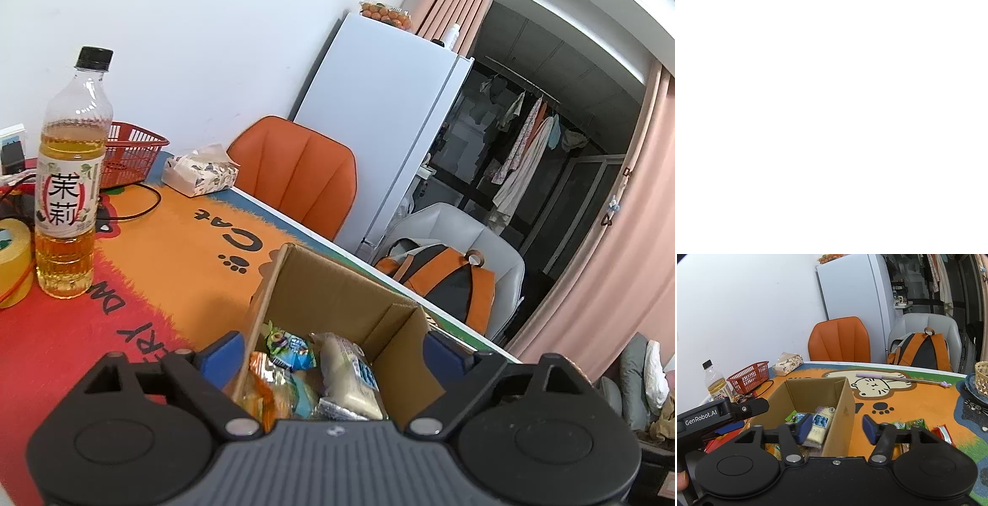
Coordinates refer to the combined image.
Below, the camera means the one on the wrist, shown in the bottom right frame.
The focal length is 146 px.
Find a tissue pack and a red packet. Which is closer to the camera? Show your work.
Tissue pack: pixel (788, 363), depth ≈ 65.9 cm
Red packet: pixel (944, 433), depth ≈ 20.1 cm
Comparison: 20.1 < 65.9
Closer to the camera: red packet
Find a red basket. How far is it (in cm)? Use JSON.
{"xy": [750, 377], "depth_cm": 56.6}
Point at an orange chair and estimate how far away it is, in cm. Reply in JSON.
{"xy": [840, 339], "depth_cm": 112.4}
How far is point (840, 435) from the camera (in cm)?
20.7
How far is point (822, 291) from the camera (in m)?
1.090
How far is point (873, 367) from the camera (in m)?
0.544
